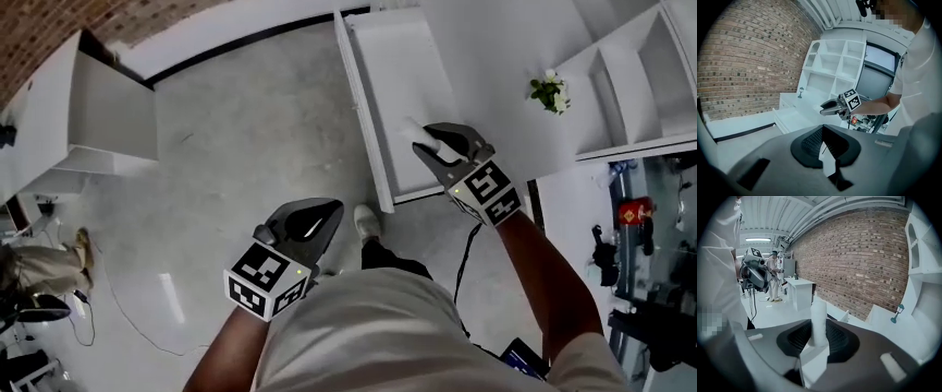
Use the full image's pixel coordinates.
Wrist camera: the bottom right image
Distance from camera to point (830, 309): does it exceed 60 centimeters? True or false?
true
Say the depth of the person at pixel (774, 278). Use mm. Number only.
1424
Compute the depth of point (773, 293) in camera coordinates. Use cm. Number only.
153.8
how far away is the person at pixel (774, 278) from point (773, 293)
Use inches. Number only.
18.4
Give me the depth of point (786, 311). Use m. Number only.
1.394
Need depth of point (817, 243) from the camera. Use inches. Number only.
50.7
